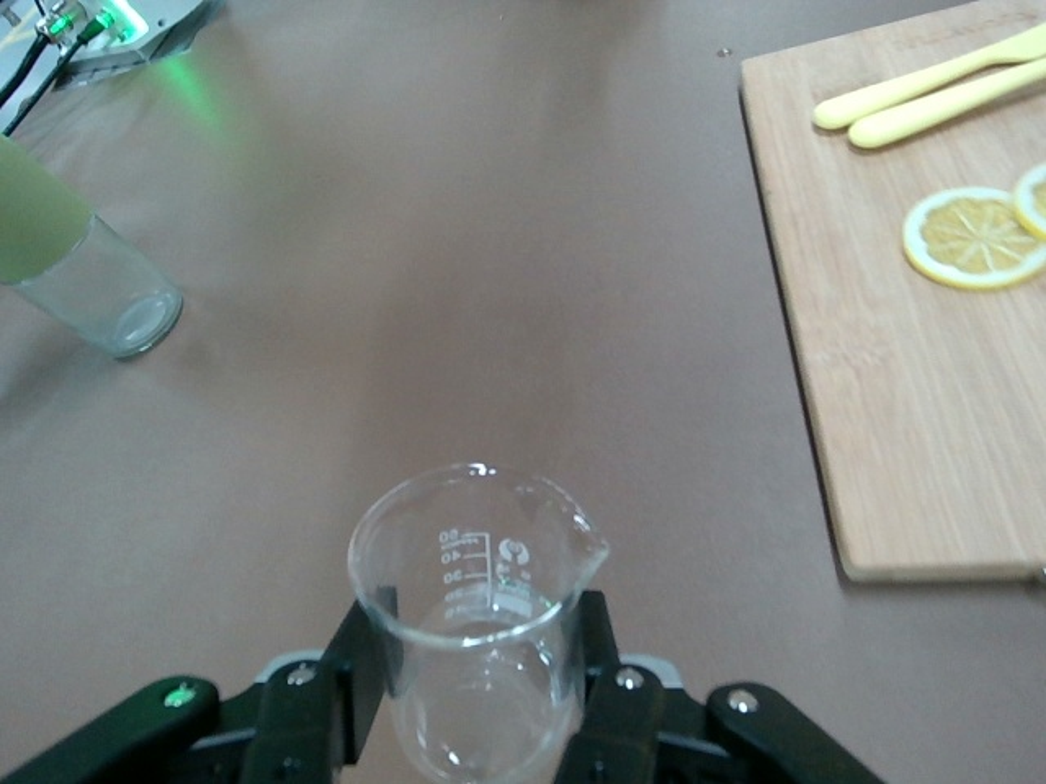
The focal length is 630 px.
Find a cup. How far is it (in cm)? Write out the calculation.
Location: (67, 262)
Edges: (30, 301), (98, 218)
Apparent size = √((98 - 30)² + (301 - 218)²) = 107 px
Actual size ≈ 7.0 cm
Depth = focal length × actual size / apparent size = 630 × 7.0 / 107 = 41.2 cm
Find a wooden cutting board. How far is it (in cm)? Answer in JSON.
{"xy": [924, 374], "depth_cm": 25.5}
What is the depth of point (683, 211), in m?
0.365
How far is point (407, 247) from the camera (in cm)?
42.4
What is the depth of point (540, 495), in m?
0.210
